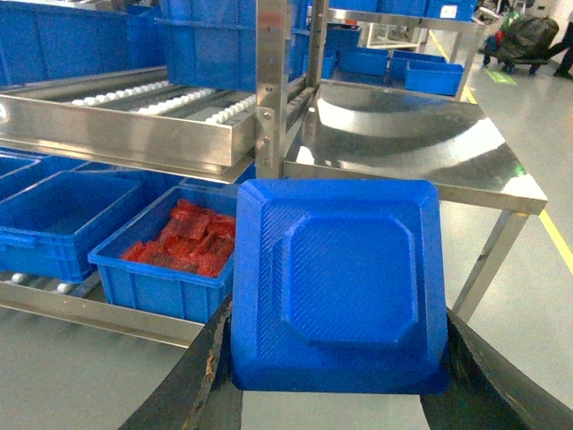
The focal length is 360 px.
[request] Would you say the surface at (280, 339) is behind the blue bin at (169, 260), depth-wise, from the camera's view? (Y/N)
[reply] N
